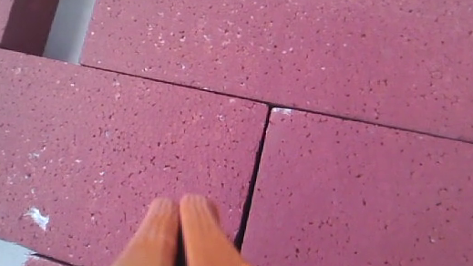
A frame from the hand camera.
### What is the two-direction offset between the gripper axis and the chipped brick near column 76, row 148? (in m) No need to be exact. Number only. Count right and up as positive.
[-0.07, -0.05]

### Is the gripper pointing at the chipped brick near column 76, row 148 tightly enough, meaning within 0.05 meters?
no

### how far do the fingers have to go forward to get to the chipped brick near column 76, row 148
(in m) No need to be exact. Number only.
0.16

